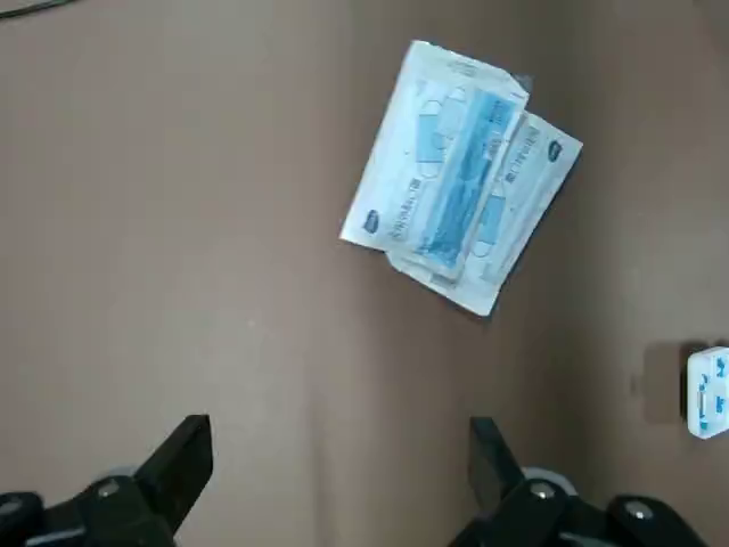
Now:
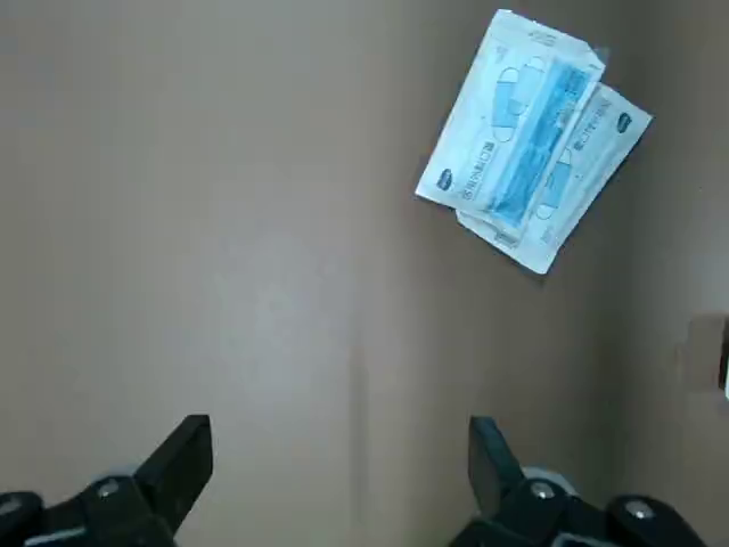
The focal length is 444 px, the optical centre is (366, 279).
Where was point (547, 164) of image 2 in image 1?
[479, 199]
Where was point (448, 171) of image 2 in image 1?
[374, 212]
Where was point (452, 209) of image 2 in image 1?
[382, 252]
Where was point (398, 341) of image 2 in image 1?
[336, 399]
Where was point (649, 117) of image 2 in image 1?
[580, 144]
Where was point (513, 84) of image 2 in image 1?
[435, 117]
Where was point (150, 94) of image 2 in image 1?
[38, 146]
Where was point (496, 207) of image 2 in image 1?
[428, 248]
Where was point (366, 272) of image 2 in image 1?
[294, 327]
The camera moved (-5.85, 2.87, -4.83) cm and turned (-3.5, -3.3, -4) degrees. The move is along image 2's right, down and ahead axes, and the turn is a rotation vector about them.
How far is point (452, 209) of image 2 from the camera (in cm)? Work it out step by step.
In image 1: (382, 252)
Lens distortion: small
Corrected for the turn = (382, 252) rotated by (3.5, 3.3, 4) degrees = (411, 227)
Shift in x = 411 − 452 = -41 px
Pixels from centre = 411 − 366 = 45 px
Depth = (focal length × move right − pixels from centre × move ahead) ÷ shift = (444 × (-5.85) − 45 × (-4.83)) ÷ (-41) = (-2597.4 − (-217.35)) ÷ (-41) = -2380.05 ÷ (-41) = 58.1 cm
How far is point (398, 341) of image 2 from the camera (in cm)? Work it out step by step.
In image 1: (336, 399)
Lens distortion: small
Corrected for the turn = (336, 399) rotated by (3.5, 3.3, 4) degrees = (355, 369)
Shift in x = 355 − 398 = -43 px
Pixels from centre = 355 − 366 = -11 px
Depth = (focal length × move right − pixels from centre × move ahead) ÷ shift = (444 × (-5.85) − (-11) × (-4.83)) ÷ (-43) = (-2597.4 − 53.13) ÷ (-43) = -2650.53 ÷ (-43) = 61.6 cm
